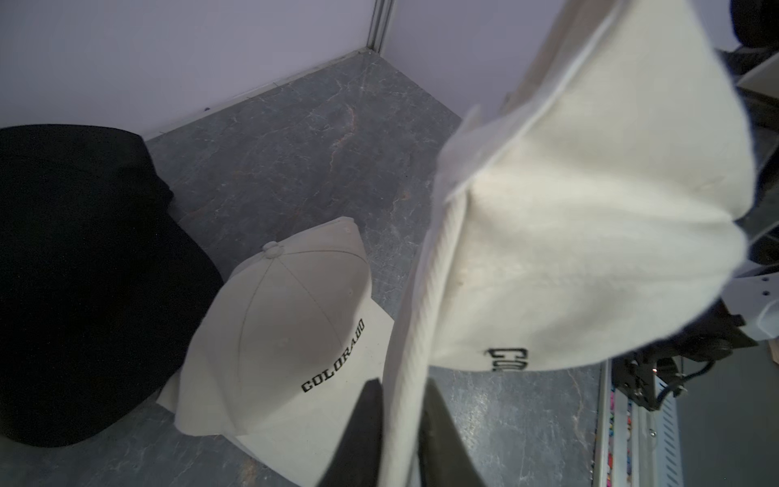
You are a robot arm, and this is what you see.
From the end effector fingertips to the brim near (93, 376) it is 27.2 cm.
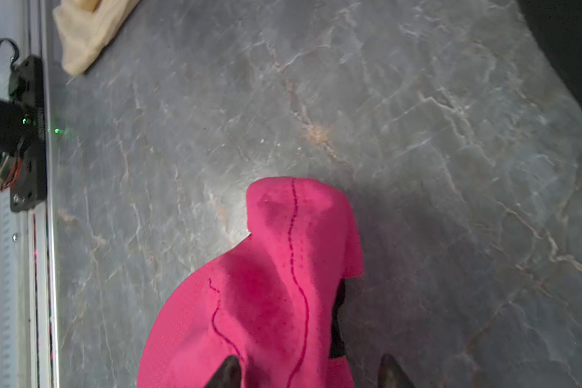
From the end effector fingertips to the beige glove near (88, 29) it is 43.6 cm.
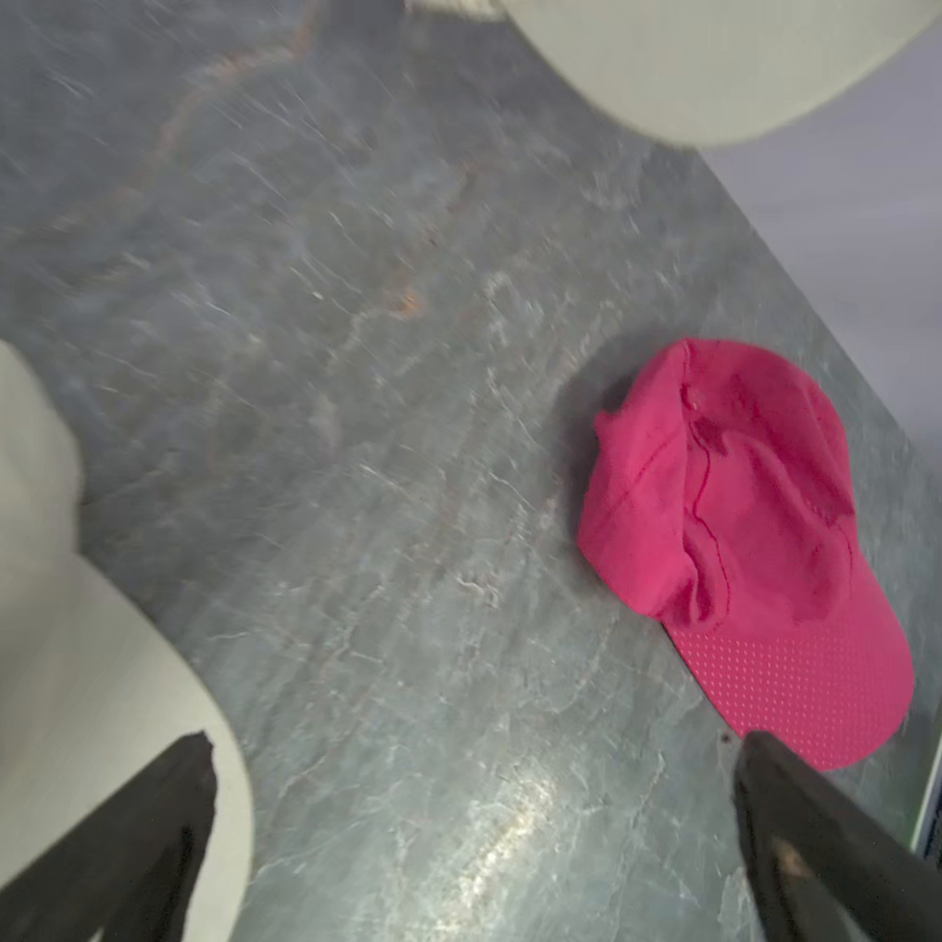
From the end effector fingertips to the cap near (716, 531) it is 23.5 cm.
